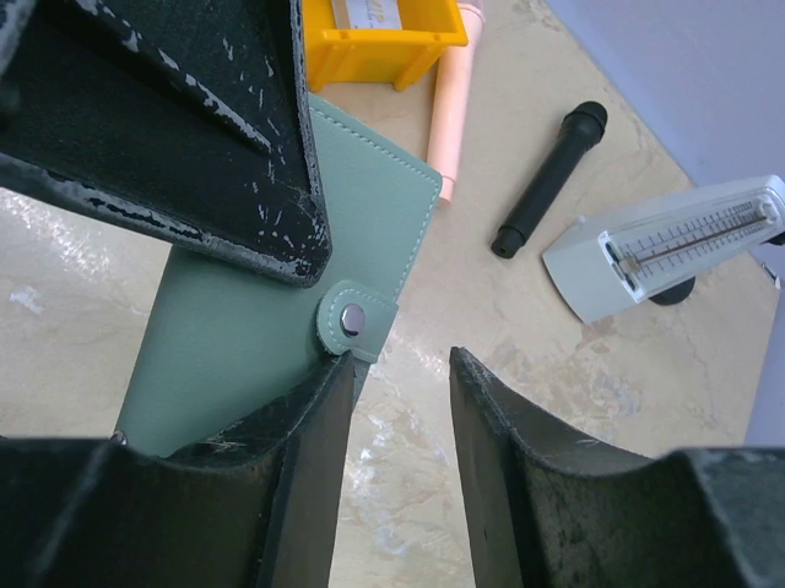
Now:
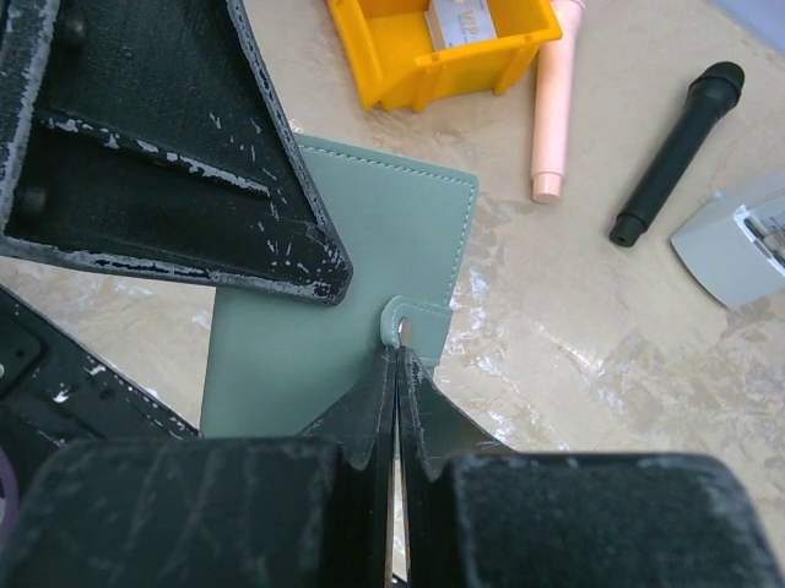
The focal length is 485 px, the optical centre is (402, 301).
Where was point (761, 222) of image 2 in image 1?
[618, 247]
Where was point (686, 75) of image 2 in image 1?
[561, 107]
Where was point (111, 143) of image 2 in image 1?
moved
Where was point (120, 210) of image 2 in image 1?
moved
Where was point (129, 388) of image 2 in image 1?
out of view
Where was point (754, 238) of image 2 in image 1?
[613, 261]
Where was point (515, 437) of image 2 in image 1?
[394, 443]
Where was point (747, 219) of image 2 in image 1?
[608, 244]
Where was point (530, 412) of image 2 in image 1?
[410, 416]
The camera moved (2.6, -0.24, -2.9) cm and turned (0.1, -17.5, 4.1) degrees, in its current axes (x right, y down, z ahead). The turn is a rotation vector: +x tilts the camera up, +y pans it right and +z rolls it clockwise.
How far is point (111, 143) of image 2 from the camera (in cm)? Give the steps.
Same point in image 1: it moved, so can't triangulate
Depth ≈ 8.4 cm
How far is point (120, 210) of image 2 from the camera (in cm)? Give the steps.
Same point in image 1: it moved, so can't triangulate
Depth ≈ 9.4 cm
